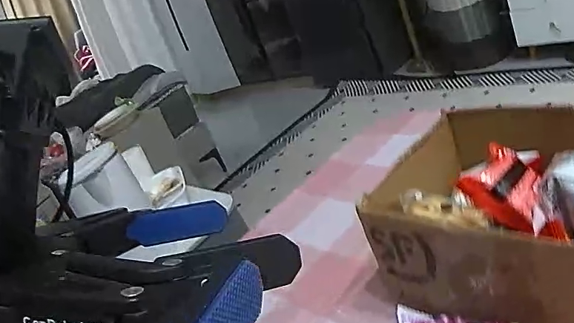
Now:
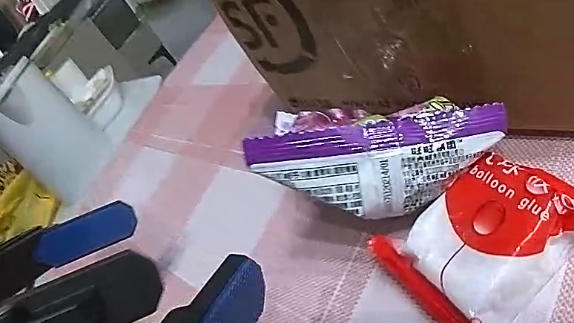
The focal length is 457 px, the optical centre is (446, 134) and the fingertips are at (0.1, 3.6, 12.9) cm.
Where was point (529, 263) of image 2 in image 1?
out of view
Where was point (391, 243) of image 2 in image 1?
out of view
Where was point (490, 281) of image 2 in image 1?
out of view
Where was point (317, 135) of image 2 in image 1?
out of view
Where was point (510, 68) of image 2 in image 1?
[558, 312]
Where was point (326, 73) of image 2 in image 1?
[437, 289]
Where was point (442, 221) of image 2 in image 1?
out of view
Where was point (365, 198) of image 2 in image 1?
out of view
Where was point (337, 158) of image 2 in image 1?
out of view
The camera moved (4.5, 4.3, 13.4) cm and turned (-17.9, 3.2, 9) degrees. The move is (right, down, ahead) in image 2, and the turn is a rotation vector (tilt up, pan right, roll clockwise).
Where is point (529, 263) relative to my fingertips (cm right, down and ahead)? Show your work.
In image 1: out of view, so can't triangulate
Estimated depth ≈ 15.7 cm
Right of the camera ≈ 3.0 cm
Down from the camera ≈ 4.6 cm
Offset = (right, down, depth) - fingertips = (3.0, 4.6, 15.7) - (0.1, 3.6, 12.9) = (2.9, 1.0, 2.8) cm
Between the fingers? no
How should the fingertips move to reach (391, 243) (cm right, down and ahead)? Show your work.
In image 1: out of view, so can't triangulate
Estimated depth ≈ 18.8 cm
Right of the camera ≈ -2.4 cm
Down from the camera ≈ 4.6 cm
Offset = (right, down, depth) - fingertips = (-2.4, 4.6, 18.8) - (0.1, 3.6, 12.9) = (-2.5, 1.0, 5.9) cm
Between the fingers? no
